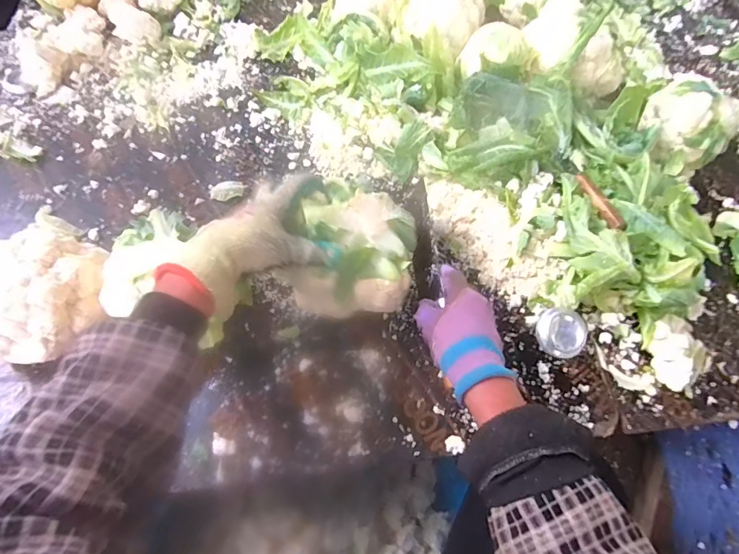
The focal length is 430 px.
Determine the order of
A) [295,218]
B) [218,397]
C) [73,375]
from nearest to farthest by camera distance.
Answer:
1. [73,375]
2. [295,218]
3. [218,397]

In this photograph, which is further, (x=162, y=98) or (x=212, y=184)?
(x=162, y=98)

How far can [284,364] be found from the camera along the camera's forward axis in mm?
546

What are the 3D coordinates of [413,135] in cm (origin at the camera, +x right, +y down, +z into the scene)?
(6.9, -22.1, 67.0)

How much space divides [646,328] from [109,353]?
0.597 metres

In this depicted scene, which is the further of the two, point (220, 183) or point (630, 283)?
point (220, 183)

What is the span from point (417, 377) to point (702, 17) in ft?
3.711

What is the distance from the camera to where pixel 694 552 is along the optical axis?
20.95 inches

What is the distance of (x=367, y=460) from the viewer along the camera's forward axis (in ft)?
1.611

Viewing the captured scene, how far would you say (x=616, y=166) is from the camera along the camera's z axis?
610 mm

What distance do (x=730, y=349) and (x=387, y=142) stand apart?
1.876ft

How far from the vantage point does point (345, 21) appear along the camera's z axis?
29.93 inches

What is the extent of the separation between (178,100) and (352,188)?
0.463 meters

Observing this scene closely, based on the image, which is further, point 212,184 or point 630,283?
point 212,184

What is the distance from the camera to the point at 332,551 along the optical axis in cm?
62.4

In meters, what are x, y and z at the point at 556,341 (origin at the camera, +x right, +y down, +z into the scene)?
(0.237, 0.081, 0.535)

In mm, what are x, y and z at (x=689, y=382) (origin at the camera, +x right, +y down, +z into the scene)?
(400, 132, 524)

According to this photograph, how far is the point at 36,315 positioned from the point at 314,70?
1.993 ft

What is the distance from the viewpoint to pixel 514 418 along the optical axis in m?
0.369

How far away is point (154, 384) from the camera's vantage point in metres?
0.319

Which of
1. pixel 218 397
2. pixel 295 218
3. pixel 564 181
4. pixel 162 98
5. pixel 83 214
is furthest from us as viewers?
pixel 162 98

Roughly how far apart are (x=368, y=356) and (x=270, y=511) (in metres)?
0.289

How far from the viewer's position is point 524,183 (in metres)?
0.610
